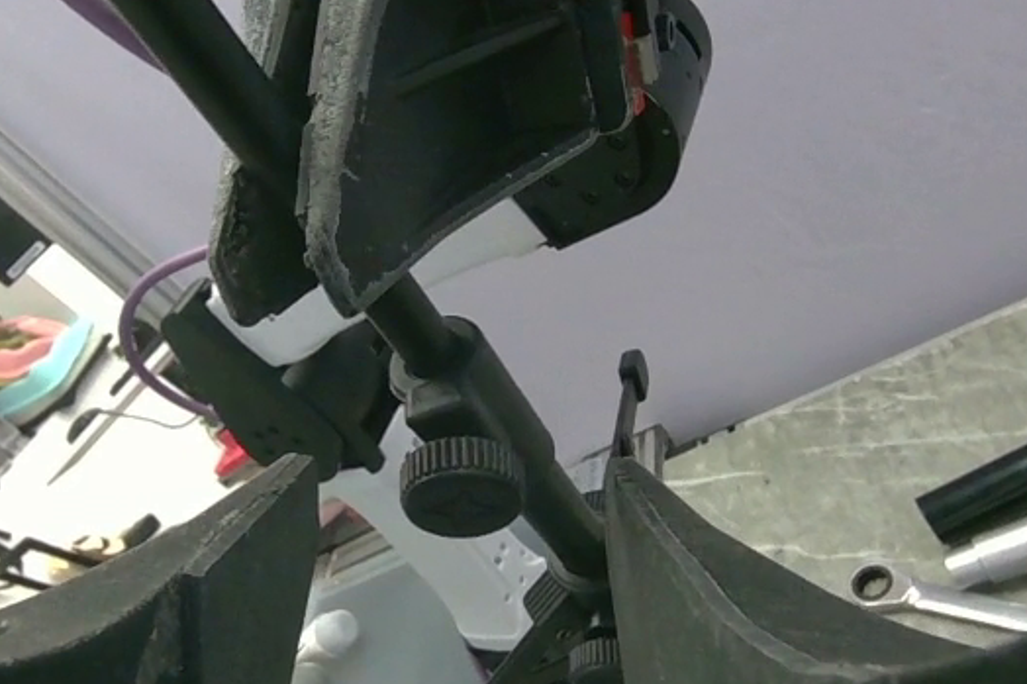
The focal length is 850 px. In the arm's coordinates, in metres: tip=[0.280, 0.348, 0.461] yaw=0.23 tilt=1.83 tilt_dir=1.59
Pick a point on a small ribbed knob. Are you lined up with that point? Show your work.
Small ribbed knob: at (461, 473)
Going straight down, the gripper lands at: (469, 479)
Gap right in the picture: about 0.001 m
Gap up in the picture: about -0.003 m
Picture right, in the arm's axes = (cos(yaw), sin(yaw)) = (cos(0.23), sin(0.23)) = (0.974, 0.228)
Picture up, in the arm's axes = (-sin(yaw), cos(yaw)) = (-0.228, 0.974)
Move = gap right * picture right + gap up * picture up = 0.001 * (0.974, 0.228) + (-0.003) * (-0.228, 0.974) = (0.002, -0.003) m
Goal = tip + move = (0.280, 0.348) + (0.002, -0.003) = (0.282, 0.345) m
Length of the move = sqrt(0.002^2 + (-0.003)^2) = 0.004 m
Lined up (within 0.02 m)? 0.004 < 0.02, so yes
